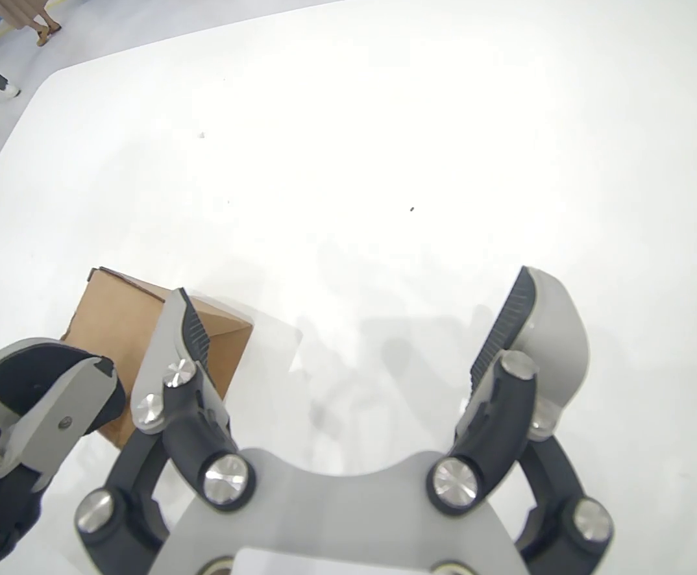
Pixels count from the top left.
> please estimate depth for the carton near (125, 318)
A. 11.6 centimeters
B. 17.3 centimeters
B
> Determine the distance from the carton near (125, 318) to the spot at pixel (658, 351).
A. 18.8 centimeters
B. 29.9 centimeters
B
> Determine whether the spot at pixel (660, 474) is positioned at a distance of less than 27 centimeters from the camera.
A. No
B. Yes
B
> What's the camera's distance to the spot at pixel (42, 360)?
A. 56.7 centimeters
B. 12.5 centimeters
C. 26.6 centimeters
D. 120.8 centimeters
B
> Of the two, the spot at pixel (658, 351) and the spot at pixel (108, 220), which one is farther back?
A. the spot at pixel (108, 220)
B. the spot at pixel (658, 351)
A
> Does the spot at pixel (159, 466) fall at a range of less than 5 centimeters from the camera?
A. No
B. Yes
A
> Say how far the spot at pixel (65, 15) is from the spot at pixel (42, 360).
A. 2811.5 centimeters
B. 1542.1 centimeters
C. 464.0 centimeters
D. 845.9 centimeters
C
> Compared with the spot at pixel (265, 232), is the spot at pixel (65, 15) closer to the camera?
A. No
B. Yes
A
